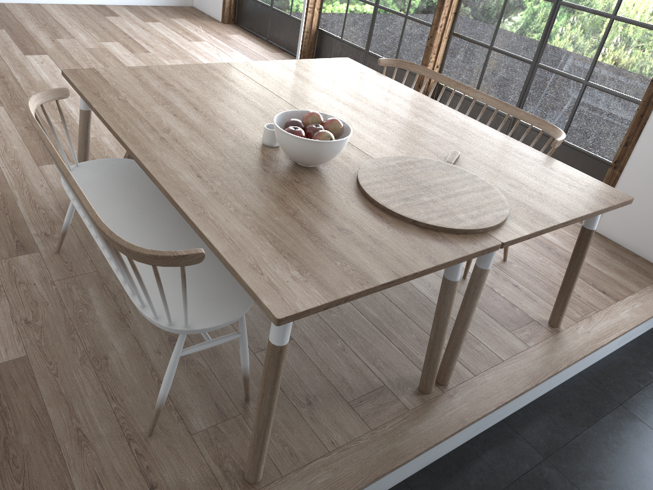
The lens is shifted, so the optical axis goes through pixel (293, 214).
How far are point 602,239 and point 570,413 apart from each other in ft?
5.22

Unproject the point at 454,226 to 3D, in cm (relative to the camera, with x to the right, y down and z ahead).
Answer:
(56, 4, 197)

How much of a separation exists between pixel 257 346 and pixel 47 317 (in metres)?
0.90

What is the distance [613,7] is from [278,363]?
3.33 m

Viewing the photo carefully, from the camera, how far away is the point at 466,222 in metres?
2.01

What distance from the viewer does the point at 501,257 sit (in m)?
3.33

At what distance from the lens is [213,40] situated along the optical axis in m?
6.60

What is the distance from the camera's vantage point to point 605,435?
8.03 ft

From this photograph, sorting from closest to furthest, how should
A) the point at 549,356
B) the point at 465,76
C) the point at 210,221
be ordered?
the point at 210,221 → the point at 549,356 → the point at 465,76

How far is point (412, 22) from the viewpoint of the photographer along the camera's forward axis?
4966 mm

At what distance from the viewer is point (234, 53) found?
624 centimetres

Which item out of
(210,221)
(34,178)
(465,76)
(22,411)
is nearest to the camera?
(210,221)

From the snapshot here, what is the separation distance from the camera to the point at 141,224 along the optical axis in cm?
226

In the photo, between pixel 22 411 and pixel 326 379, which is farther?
pixel 326 379

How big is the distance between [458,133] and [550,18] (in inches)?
67.9

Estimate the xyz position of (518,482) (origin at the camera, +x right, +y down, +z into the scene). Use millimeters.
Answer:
(871, 1034, 2181)

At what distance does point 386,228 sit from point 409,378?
2.63 ft

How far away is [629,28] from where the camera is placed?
11.6 feet

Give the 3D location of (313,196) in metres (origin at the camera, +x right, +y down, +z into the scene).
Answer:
(0.07, -0.07, 2.06)

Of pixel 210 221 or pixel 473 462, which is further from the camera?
pixel 473 462

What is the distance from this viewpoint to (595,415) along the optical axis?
2540 millimetres

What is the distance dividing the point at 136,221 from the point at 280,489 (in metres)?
1.14

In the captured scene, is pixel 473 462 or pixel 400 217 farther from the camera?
pixel 473 462
